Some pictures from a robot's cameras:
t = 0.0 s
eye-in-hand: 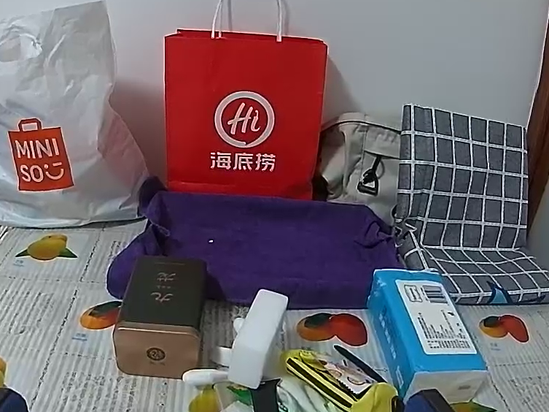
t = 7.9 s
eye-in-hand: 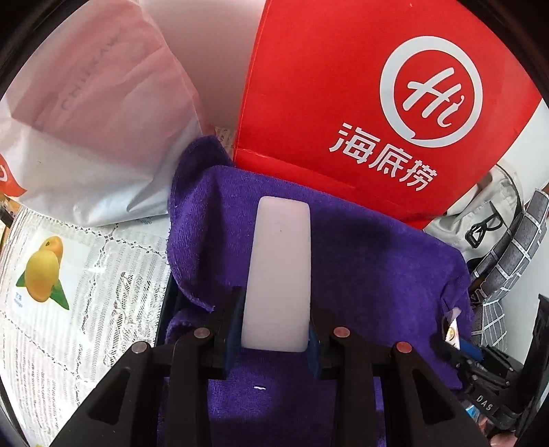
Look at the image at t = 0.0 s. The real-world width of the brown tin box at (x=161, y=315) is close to 7.7 cm.
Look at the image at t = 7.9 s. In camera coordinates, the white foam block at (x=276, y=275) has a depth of 9.8 cm.
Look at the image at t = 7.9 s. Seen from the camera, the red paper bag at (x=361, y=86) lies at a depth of 9.0 cm.
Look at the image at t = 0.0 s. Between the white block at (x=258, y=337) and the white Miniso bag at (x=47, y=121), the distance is 38.0 cm.
